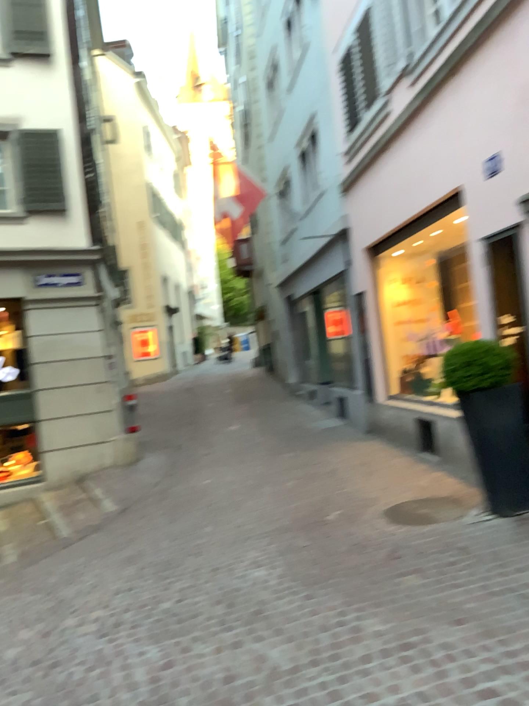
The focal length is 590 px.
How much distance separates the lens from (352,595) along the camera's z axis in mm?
3537

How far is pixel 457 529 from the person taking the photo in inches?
173

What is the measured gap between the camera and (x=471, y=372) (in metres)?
4.52

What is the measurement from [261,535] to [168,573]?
0.84 metres

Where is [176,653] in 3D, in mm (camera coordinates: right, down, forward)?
(-483, 1713, 3287)

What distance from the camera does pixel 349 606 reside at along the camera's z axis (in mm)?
3398

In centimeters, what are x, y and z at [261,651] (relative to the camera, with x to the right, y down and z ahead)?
(-1, 161, 311)

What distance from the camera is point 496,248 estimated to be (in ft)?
14.9

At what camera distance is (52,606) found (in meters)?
4.42

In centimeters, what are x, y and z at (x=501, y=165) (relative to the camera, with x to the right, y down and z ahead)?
(171, -129, 424)

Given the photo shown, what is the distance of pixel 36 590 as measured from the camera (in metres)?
4.85

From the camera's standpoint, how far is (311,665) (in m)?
2.88

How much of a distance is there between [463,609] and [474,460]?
5.49 ft

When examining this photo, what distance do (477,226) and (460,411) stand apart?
144 centimetres

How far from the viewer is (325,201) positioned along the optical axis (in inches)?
165
